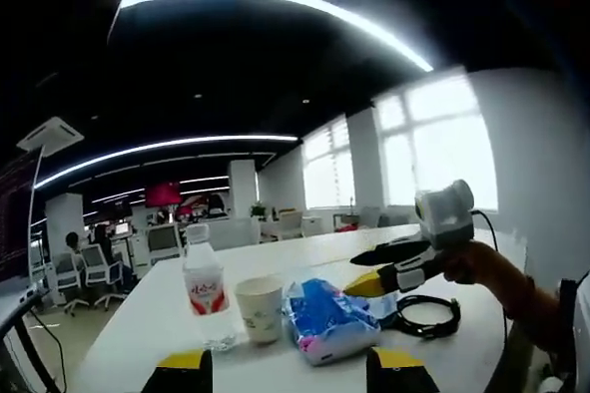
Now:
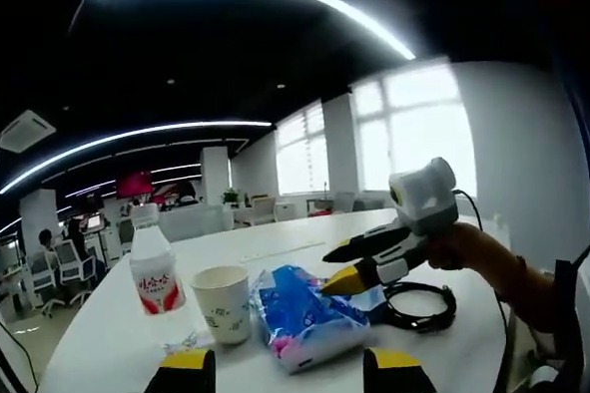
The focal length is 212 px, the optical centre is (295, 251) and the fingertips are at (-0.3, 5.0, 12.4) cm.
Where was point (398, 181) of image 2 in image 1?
[423, 198]
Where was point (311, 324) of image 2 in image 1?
[333, 325]
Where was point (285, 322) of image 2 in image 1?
[311, 325]
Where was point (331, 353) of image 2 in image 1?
[349, 350]
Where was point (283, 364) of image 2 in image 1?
[308, 358]
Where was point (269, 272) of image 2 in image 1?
[298, 284]
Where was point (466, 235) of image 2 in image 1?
[480, 253]
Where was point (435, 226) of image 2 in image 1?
[453, 242]
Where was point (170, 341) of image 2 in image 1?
[212, 338]
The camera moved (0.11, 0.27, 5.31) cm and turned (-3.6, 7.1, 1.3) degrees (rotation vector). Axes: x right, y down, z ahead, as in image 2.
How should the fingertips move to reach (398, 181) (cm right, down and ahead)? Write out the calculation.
Match in image 1: (423, 198)
Lens distortion: too large to triangulate
Estimated depth ≈ 20.1 cm
Right of the camera ≈ 11.2 cm
Down from the camera ≈ -7.6 cm
From the fingertips = (right, down, depth) − fingertips = (11.2, -7.6, 20.1) − (-0.3, 5.0, 12.4) = (11.5, -12.6, 7.7) cm
Between the fingers? no
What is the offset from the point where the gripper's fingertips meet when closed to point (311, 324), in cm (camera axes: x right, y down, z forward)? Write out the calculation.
Match in image 1: (333, 325)
Lens distortion: too large to triangulate
Estimated depth ≈ 20.1 cm
Right of the camera ≈ 1.6 cm
Down from the camera ≈ 7.3 cm
From the fingertips = (right, down, depth) − fingertips = (1.6, 7.3, 20.1) − (-0.3, 5.0, 12.4) = (1.9, 2.3, 7.7) cm
Between the fingers? no
